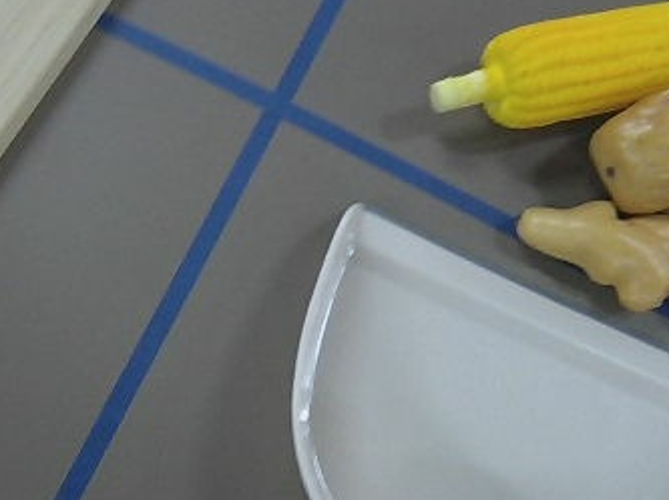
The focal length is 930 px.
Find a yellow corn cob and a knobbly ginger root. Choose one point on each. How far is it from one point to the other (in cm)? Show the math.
Yellow corn cob: pixel (569, 69), depth ≈ 43.3 cm
Knobbly ginger root: pixel (649, 256), depth ≈ 44.2 cm
Gap in the image plane ≈ 9.5 cm
Depth gap = 44.2 - 43.3 = 0.9 cm
Distance = √(gap in the image plane² + depth gap²) = √(9.5² + 0.9²) = 9.5 cm
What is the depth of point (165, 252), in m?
0.44
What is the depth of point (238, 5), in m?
0.47
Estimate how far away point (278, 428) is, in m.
0.43
